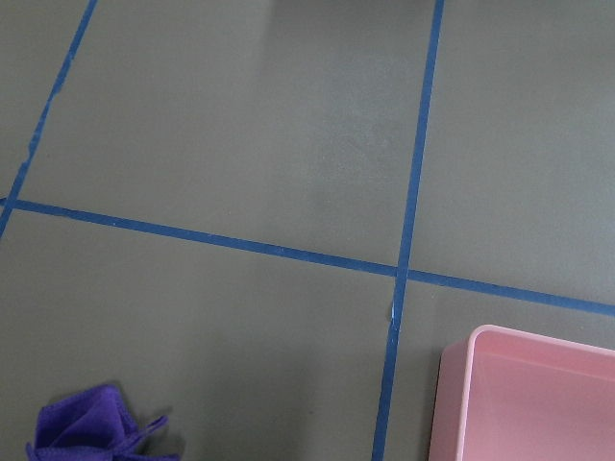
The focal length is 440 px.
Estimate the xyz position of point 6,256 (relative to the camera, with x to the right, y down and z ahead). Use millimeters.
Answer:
(-301, 28, 440)

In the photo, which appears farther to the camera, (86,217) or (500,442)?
(86,217)

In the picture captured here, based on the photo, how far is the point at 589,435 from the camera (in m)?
0.383

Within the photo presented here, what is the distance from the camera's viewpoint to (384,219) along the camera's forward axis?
447 mm

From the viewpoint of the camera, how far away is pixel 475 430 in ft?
1.268

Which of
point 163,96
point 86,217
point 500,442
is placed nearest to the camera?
point 500,442

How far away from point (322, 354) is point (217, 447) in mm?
121

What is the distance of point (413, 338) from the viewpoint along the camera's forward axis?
414 mm

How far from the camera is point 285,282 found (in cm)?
43.0

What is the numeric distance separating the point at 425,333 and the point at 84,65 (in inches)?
18.47

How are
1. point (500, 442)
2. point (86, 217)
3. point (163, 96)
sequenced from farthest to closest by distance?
point (163, 96), point (86, 217), point (500, 442)

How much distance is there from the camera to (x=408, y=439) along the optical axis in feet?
1.277

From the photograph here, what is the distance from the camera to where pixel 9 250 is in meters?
0.442

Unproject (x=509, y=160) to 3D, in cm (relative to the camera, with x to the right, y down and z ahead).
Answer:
(21.0, -7.1, 46.4)

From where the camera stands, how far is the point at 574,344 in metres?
0.309

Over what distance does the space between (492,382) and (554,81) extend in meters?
0.334

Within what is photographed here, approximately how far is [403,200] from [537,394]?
0.215 meters

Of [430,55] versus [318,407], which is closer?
[318,407]

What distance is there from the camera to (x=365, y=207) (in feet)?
1.480

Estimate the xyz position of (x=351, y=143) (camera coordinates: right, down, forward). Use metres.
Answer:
(0.045, -0.091, 0.472)

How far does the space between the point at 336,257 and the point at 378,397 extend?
13.3 cm

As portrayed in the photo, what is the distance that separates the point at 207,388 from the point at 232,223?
0.518 ft

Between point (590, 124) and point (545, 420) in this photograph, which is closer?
point (545, 420)
